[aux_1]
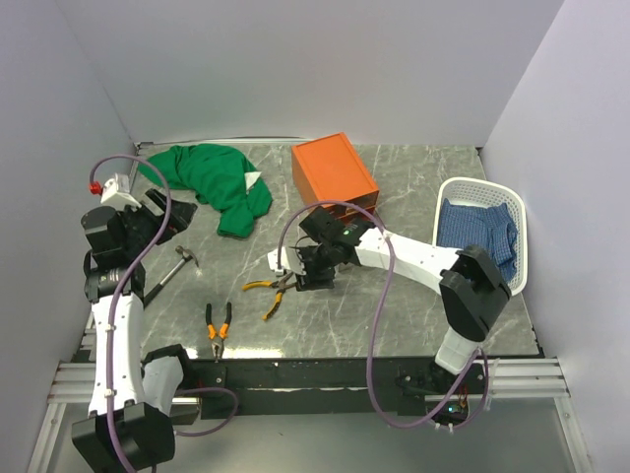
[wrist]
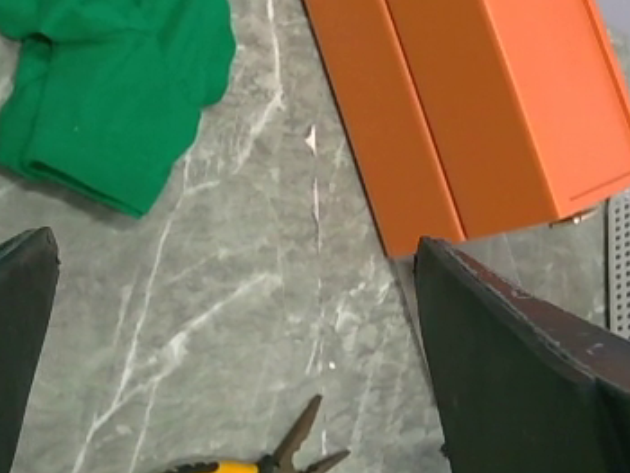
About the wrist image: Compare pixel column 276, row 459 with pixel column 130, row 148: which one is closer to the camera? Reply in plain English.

Of pixel column 130, row 148 and pixel column 276, row 459, the one nearer the lens is pixel column 130, row 148.

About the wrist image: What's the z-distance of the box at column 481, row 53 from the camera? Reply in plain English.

Measured from the camera, the box at column 481, row 53 is 44.5 cm away.

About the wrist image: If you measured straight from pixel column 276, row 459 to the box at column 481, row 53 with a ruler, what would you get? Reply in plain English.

From pixel column 276, row 459 to the box at column 481, row 53 it is 28.1 cm.

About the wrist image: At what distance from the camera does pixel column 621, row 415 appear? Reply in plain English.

The estimated depth of pixel column 621, row 415 from the camera is 7.0 cm.

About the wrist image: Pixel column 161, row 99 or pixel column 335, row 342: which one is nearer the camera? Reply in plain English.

Of pixel column 161, row 99 and pixel column 335, row 342, the camera is closer to pixel column 161, row 99.

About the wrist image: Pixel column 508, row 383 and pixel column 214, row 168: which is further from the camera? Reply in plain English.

Of pixel column 508, row 383 and pixel column 214, row 168, the more remote from the camera is pixel column 214, row 168.

